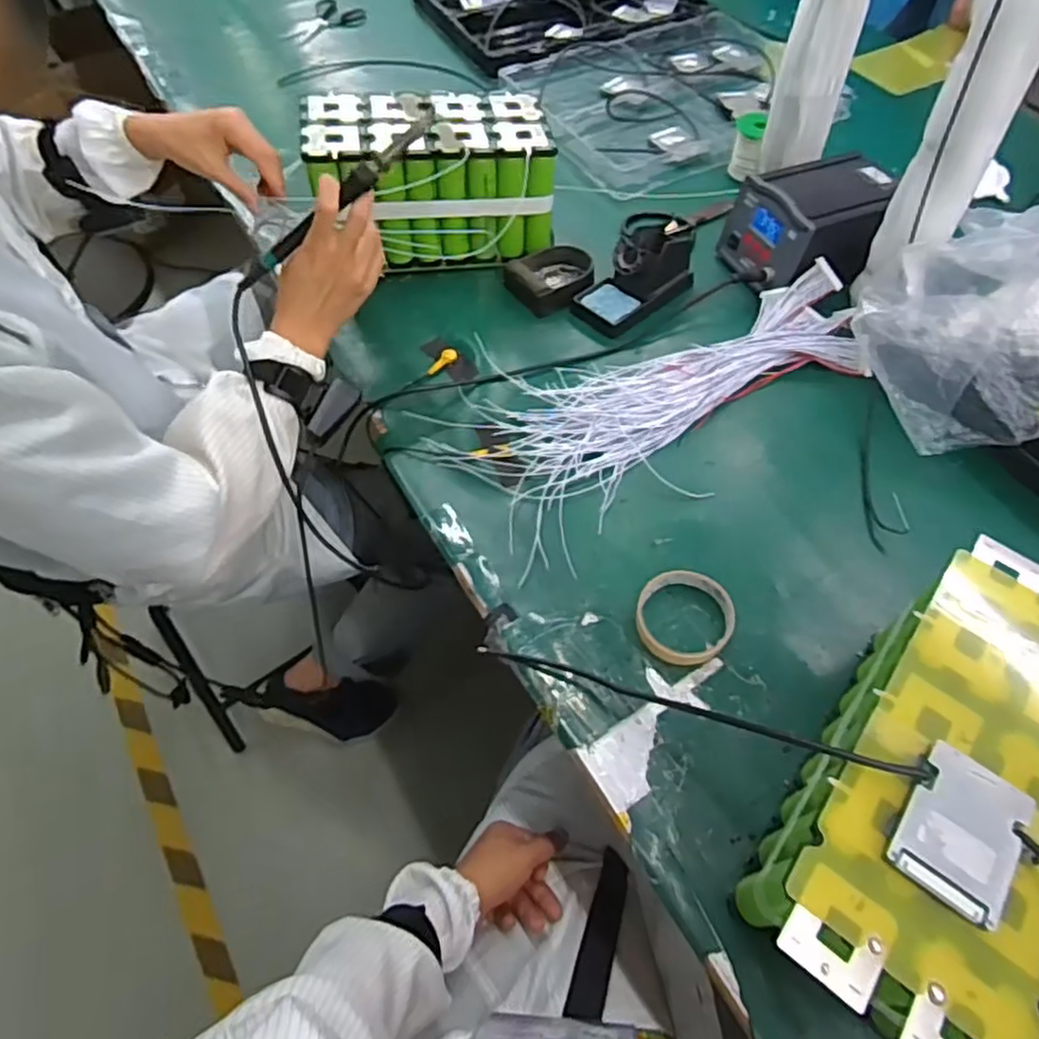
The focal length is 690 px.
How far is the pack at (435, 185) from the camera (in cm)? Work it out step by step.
Edge pixels: (302, 159), (556, 159)
True size across the view ≈ 30.7 cm
Size in pixels = 556 − 302 = 254 px
Distance = focal length × true size / size in pixels = 690 × 30.7 / 254 = 83.4 cm
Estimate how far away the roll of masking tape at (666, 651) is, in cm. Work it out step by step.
Edge pixels: (634, 618), (736, 618)
True size across the view ≈ 8.9 cm
Size in pixels = 736 − 634 = 102 px
Distance = focal length × true size / size in pixels = 690 × 8.9 / 102 = 60.2 cm
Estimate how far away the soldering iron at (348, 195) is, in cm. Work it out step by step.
Edge pixels: (237, 296), (434, 112)
True size across the view ≈ 25.0 cm
Size in pixels = √((434 − 237)² + (296 − 112)²) = 270 px
Distance = focal length × true size / size in pixels = 690 × 25.0 / 270 = 63.9 cm
